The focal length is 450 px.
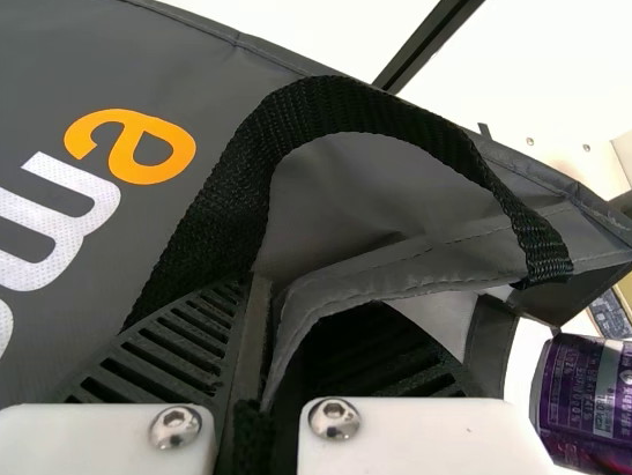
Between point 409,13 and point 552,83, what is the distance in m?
0.253

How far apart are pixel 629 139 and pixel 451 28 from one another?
483 mm

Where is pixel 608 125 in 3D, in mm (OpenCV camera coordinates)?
(440, -169, 678)

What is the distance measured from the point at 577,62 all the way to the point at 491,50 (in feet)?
0.424

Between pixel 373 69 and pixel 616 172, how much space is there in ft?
1.602

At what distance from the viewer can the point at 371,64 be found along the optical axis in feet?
1.446

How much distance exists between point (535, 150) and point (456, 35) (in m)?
0.271

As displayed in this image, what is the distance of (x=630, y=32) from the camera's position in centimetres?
47.4

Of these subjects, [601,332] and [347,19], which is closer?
[347,19]

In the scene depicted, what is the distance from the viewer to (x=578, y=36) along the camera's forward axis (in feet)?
1.513

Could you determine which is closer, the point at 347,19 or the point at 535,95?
the point at 347,19

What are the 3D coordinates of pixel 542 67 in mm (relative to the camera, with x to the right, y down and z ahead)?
(251, -188, 501)

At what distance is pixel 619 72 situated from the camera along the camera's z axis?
0.544m

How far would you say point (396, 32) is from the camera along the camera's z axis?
0.407 m

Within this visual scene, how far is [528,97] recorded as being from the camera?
555mm

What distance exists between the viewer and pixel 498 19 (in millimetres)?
415

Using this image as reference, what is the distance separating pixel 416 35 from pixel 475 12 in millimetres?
53

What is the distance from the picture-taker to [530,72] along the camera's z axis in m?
0.506

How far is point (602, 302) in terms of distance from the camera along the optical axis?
20.74 inches

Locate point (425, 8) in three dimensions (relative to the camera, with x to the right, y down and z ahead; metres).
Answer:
(0.094, -0.195, 0.385)
